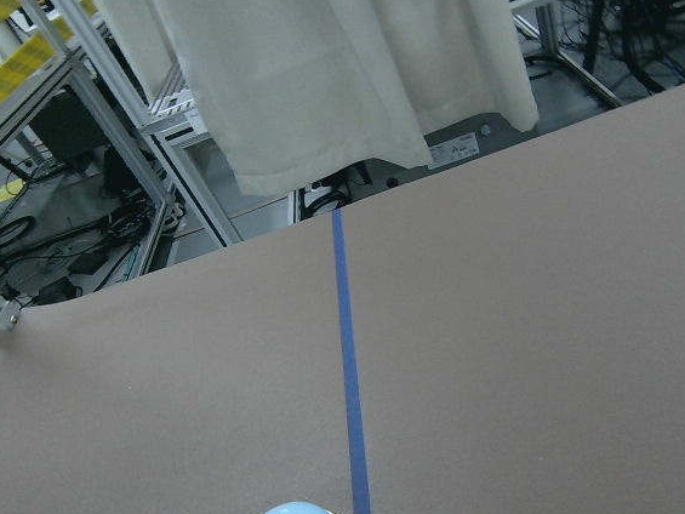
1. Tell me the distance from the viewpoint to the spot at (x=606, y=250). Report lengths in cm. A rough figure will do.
It's roughly 40cm from the lens.
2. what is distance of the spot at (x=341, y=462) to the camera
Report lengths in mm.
Somewhere near 356mm.
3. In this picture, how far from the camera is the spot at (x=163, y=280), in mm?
Roughly 602mm from the viewpoint.
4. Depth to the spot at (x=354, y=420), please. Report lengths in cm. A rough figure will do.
38cm, roughly.
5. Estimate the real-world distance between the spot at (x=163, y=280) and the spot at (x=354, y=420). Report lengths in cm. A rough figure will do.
They're about 31cm apart.
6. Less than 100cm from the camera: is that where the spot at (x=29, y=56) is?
No.
